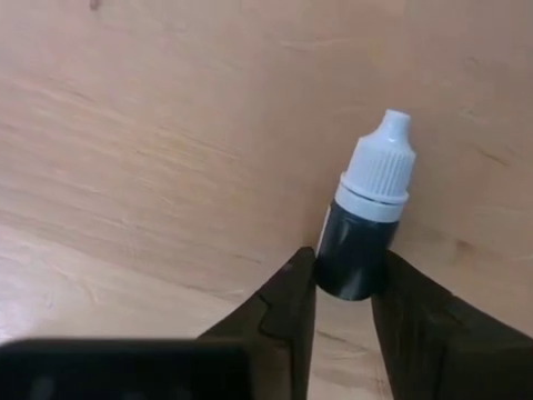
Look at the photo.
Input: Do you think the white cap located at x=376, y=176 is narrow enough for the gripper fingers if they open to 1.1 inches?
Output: Yes.
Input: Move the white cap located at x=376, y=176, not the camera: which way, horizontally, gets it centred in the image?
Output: Left.
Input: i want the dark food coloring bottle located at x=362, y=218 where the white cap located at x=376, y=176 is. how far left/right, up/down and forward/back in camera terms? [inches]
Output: 0.1 inches to the right / 0.4 inches up / 0.1 inches back.
